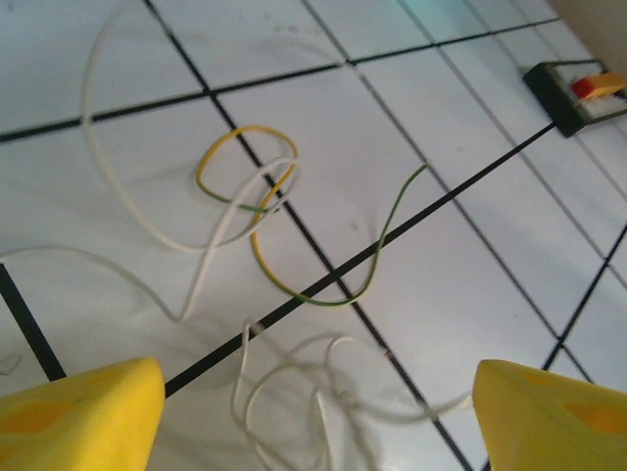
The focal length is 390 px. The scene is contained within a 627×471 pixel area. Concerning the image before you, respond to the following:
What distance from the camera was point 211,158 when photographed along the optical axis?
16.2cm

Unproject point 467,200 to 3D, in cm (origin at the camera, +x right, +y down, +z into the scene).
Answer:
(9.2, -2.2, 22.8)

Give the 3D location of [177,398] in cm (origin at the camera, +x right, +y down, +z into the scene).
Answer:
(-4.2, 5.0, 12.0)

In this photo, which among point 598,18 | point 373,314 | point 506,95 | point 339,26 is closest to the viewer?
point 373,314

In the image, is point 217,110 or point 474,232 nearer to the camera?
point 217,110

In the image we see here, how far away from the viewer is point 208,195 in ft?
0.504

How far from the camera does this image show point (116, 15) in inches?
6.73

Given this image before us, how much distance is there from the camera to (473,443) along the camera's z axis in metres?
0.160

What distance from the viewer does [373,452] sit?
5.50 inches

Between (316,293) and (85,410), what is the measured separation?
0.326 ft

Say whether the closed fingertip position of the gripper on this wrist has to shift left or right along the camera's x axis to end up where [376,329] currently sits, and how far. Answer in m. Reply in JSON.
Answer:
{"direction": "right", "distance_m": 0.026}

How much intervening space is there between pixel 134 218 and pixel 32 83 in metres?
0.064

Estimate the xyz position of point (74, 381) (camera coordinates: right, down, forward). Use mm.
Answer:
(-48, 29, 78)

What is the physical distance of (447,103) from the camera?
26.4cm

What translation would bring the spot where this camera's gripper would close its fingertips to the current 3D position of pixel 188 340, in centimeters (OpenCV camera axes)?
(-4.2, 0.0, 3.4)

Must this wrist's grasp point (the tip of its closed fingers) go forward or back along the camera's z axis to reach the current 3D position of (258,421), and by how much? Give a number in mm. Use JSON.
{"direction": "forward", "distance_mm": 33}

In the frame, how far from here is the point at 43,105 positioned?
139 mm

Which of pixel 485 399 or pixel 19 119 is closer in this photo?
pixel 485 399

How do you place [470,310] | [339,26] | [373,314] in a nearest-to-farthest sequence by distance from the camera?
1. [373,314]
2. [470,310]
3. [339,26]

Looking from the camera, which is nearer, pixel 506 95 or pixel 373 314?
pixel 373 314

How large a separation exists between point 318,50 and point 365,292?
0.480 feet

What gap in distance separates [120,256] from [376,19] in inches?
9.40

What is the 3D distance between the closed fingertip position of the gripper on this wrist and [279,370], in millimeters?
47

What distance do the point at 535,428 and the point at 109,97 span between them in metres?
0.172

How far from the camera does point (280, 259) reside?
15.6 cm

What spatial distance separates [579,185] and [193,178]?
0.971 ft

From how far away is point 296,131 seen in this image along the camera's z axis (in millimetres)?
190
